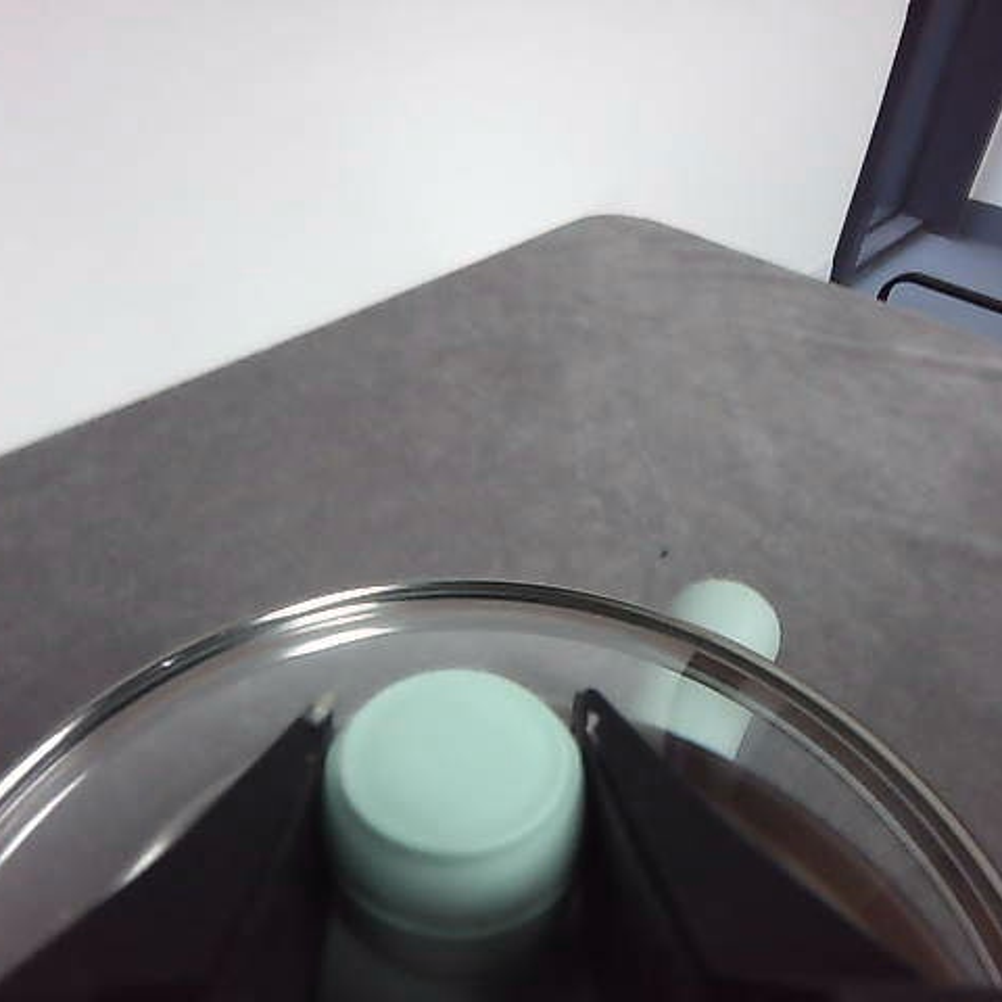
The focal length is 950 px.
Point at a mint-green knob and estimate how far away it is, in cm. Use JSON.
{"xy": [454, 773], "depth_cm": 10.1}
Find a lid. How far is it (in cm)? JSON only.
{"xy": [92, 804], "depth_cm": 15.0}
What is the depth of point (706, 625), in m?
0.26
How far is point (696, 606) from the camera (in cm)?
26.8
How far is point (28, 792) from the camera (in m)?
0.15
